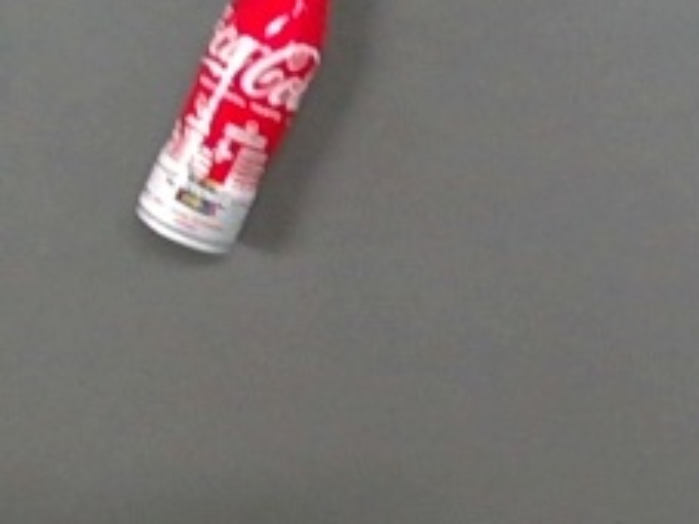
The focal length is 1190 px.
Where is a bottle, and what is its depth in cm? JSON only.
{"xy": [263, 57], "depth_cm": 56.9}
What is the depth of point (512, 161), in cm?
63.1
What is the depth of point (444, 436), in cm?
66.0
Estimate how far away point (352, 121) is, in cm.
62.9
